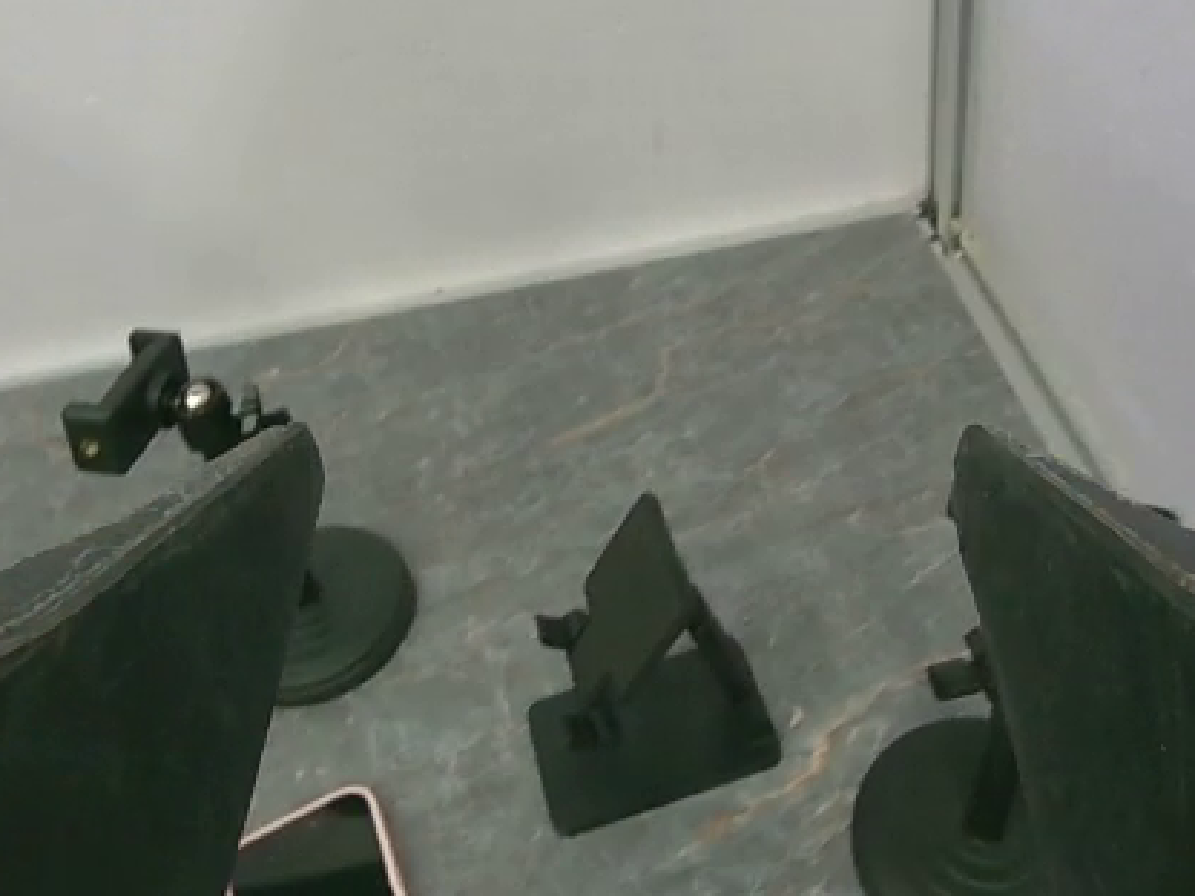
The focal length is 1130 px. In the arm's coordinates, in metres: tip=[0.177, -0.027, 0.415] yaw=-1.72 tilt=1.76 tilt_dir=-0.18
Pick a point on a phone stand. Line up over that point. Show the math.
Phone stand: at (662, 725)
Going straight down, the gripper lands: below the picture
Gap right in the picture ≈ -0.047 m
Gap up in the picture ≈ 0.197 m
Picture right, in the arm's axes = (cos(yaw), sin(yaw)) = (cos(-1.72), sin(-1.72)) = (-0.149, -0.989)
Picture up, in the arm's axes = (-sin(yaw), cos(yaw)) = (0.989, -0.149)
Move = gap right · picture right + gap up · picture up = -0.047 · (-0.149, -0.989) + 0.197 · (0.989, -0.149) = (0.202, 0.017) m
New position = tip + move = (0.177, -0.027) + (0.202, 0.017) = (0.379, -0.010) m
Length of the move = √(0.202² + 0.017²) = 0.203 m
Already lined up (within 0.02 m)? 0.203 ≥ 0.02, so no
